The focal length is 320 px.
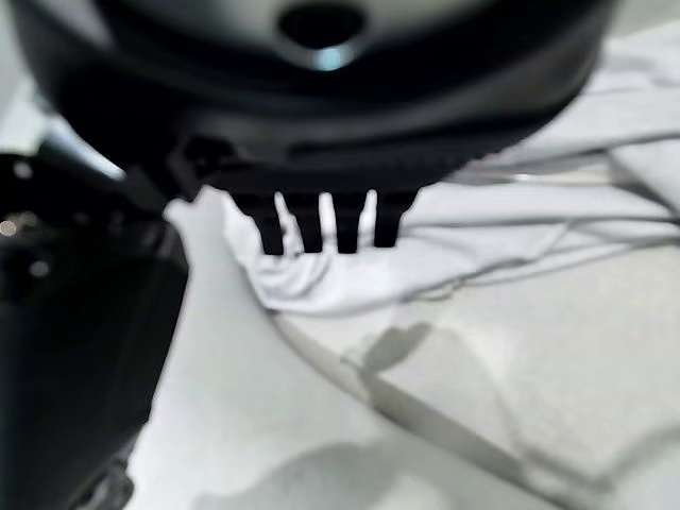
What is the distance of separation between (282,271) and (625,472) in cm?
29.6

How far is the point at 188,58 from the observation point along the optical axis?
4.9 centimetres

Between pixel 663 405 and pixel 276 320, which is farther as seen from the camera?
pixel 276 320

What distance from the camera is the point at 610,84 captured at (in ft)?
0.685

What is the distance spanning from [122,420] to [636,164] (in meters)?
0.252

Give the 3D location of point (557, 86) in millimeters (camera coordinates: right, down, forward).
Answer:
(38, -31, 54)

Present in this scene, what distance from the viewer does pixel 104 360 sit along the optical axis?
0.080 m

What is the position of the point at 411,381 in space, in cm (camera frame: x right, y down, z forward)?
(5.4, 8.4, 23.2)

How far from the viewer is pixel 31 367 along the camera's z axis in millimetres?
67

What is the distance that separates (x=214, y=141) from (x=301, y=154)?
0.017m

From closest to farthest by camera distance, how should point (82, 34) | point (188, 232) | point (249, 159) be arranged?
point (82, 34) → point (249, 159) → point (188, 232)

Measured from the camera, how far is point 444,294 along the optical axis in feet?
0.746

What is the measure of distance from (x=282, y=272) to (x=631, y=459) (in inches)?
11.63

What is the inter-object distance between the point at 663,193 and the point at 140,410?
248mm

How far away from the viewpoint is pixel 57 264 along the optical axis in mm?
67

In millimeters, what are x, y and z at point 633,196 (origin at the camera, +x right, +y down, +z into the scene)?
(156, -37, 167)

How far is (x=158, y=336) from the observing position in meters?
0.093

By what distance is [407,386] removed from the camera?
23.4 cm

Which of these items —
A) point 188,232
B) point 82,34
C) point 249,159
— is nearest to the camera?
point 82,34

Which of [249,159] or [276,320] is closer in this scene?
[249,159]

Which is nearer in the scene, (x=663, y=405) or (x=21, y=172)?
(x=21, y=172)

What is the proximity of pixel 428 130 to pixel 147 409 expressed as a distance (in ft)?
0.361

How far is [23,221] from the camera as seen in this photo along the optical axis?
63 mm
